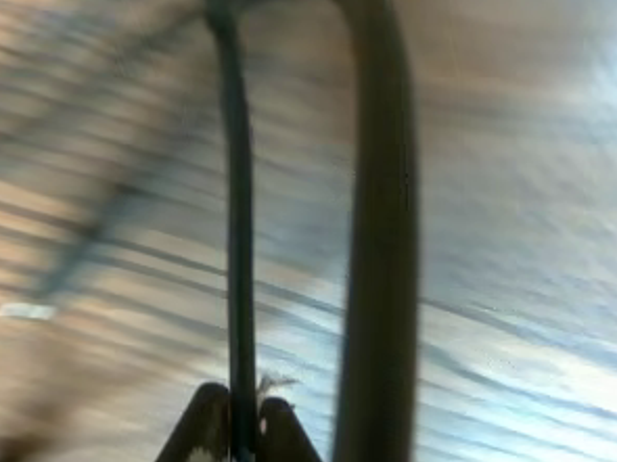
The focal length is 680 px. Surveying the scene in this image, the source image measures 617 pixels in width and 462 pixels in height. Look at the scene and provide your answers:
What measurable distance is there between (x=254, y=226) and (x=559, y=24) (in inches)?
2.53

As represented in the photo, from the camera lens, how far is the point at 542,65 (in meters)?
0.110

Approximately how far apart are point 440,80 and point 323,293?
4.8 cm

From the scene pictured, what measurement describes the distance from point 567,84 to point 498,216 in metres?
0.025

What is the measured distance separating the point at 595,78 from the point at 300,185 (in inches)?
2.06

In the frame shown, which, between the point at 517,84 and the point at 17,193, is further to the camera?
the point at 17,193

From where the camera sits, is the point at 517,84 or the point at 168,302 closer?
the point at 517,84

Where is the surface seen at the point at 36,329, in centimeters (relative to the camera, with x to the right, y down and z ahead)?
(-6.5, 2.3, 15.9)

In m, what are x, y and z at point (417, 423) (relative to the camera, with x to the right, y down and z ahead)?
(0.022, 0.039, 0.144)

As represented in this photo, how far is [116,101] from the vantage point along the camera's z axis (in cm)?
12.9

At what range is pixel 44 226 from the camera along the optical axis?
0.145 metres

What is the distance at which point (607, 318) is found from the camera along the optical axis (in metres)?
0.126

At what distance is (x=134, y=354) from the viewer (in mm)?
154

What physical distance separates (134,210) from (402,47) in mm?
63

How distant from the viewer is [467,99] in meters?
0.115

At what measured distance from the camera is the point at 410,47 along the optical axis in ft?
0.369

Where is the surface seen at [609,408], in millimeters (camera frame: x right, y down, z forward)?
(55, 33, 133)

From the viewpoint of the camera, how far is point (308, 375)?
0.145m

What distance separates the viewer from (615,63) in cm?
10.7

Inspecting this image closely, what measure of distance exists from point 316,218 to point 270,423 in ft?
0.179
